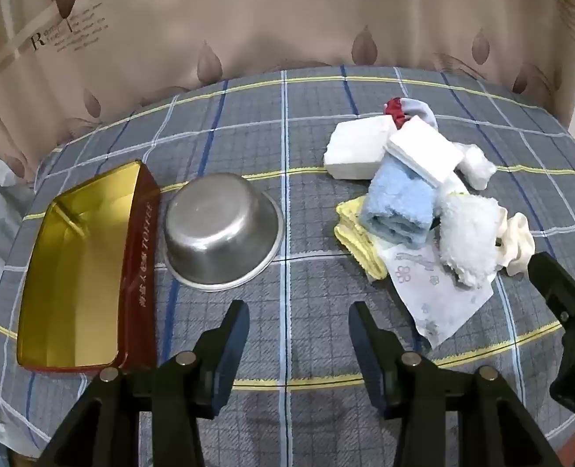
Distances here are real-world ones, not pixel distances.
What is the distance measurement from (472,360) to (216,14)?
0.552 meters

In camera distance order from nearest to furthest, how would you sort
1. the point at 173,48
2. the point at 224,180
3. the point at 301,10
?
the point at 224,180, the point at 301,10, the point at 173,48

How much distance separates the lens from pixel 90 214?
0.995 feet

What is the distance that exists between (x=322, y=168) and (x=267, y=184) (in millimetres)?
63

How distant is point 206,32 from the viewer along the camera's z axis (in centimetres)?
34.3

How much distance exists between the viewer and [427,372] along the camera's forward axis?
65 millimetres

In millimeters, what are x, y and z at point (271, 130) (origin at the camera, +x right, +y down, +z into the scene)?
(-22, -138, 342)

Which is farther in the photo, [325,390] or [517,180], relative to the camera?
[517,180]

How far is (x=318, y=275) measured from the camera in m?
0.222

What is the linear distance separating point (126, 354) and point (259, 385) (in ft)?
0.333

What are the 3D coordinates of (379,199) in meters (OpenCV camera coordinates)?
(0.068, -0.025, 0.189)

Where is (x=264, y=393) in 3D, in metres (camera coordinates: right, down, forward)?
(-0.018, 0.117, 0.172)

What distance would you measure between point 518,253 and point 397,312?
13.1cm

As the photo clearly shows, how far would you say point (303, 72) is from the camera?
403 millimetres

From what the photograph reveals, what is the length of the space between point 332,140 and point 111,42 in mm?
440

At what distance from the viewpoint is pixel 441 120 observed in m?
0.328

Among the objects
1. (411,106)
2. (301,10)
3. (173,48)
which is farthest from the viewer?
(173,48)

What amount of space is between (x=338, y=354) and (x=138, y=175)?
259mm

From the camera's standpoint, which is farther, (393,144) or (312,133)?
(312,133)

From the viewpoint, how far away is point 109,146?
0.389 metres

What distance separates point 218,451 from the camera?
0.148 meters

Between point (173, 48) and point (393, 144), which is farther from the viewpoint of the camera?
point (173, 48)

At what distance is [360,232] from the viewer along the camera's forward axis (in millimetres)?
203
